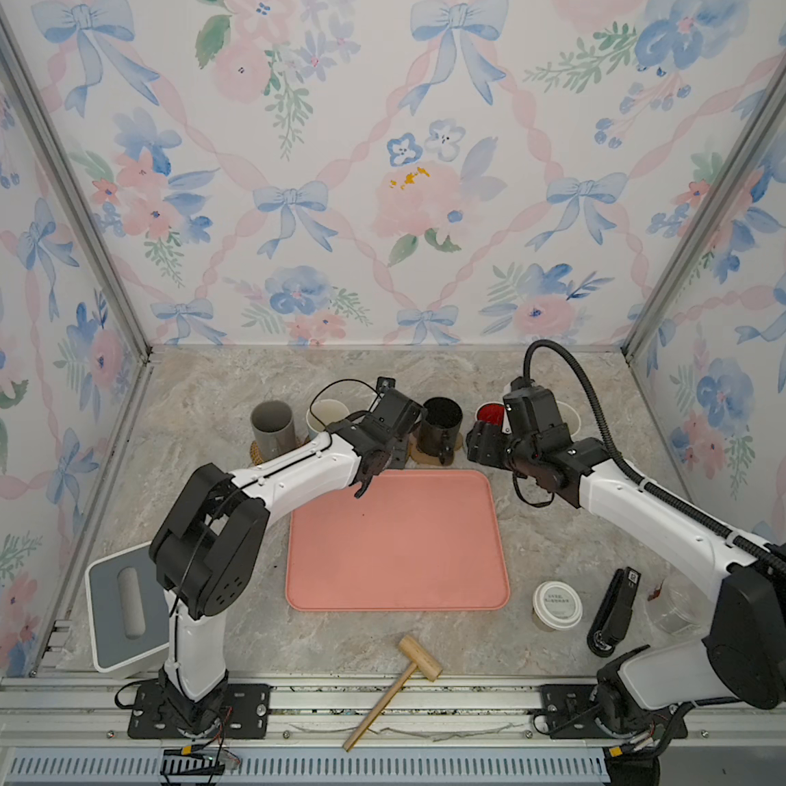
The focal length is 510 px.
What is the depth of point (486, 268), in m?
1.10
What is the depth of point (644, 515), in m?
0.53
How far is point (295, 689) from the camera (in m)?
0.79
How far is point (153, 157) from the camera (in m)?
0.92
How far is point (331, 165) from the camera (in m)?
0.93
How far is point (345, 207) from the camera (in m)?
0.99
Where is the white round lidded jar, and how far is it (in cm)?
(557, 605), 79.2 cm
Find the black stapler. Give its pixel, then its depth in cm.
(610, 626), 79.5 cm
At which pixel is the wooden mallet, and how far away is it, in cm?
(425, 666), 78.0 cm
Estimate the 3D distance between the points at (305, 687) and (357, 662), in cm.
8.7
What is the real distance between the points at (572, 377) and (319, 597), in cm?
75.2
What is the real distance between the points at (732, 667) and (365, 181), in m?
0.87
